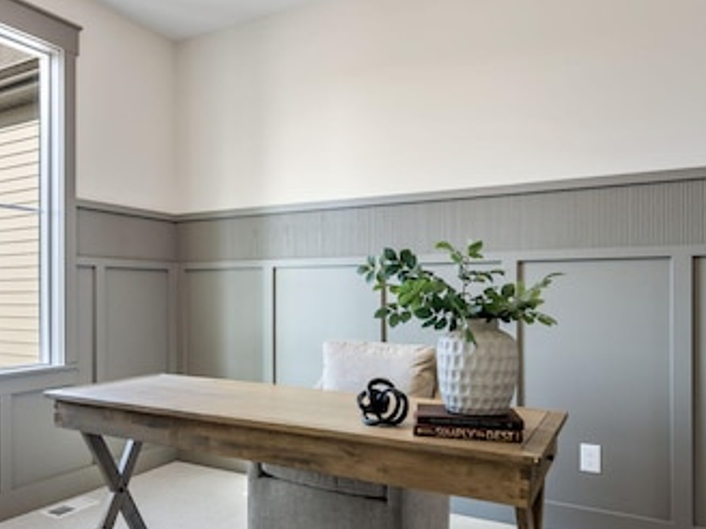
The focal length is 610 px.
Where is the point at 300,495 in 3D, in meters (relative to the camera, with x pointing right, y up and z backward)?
(-0.20, -0.83, -2.15)

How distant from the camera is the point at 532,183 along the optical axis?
10.4 ft

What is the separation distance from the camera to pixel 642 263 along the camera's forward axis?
118 inches

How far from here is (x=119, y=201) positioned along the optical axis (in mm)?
3555

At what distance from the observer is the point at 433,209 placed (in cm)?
335

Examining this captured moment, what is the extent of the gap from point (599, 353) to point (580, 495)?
2.17 ft

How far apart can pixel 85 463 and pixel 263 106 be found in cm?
239

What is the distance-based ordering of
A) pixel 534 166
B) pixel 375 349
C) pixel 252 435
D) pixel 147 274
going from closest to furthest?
pixel 252 435 → pixel 375 349 → pixel 534 166 → pixel 147 274

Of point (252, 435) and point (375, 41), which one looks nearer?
point (252, 435)

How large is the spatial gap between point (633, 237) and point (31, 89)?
10.1ft

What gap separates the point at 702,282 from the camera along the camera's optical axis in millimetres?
2900

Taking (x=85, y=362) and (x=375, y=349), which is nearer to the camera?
(x=375, y=349)

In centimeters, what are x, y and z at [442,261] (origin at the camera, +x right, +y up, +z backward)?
(42, 1, -326)

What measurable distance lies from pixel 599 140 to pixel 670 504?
163 cm

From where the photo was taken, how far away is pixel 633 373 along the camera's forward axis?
2.97m

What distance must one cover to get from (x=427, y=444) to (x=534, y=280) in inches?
72.2

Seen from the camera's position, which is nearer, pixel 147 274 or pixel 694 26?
pixel 694 26

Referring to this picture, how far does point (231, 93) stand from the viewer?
391 cm

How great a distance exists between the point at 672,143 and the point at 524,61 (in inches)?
29.7

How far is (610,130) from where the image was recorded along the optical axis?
308cm

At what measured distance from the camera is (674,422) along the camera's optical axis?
9.49ft

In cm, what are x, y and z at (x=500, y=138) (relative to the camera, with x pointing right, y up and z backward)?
(69, 61, -326)

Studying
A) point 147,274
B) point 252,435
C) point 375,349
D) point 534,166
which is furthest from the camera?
point 147,274
